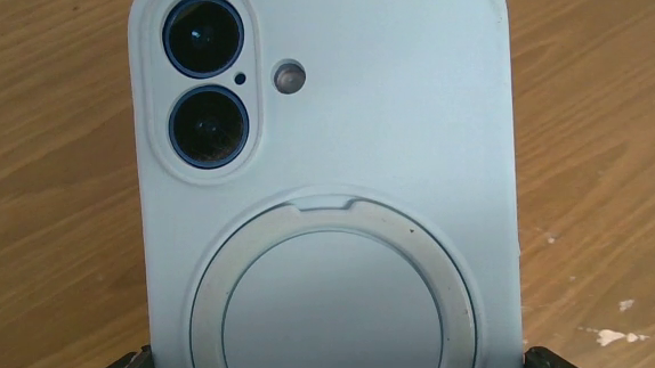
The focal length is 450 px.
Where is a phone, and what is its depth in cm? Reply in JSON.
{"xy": [323, 97], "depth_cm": 8.5}
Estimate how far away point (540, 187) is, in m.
0.23
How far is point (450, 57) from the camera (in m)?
0.09
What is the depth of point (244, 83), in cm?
8.5
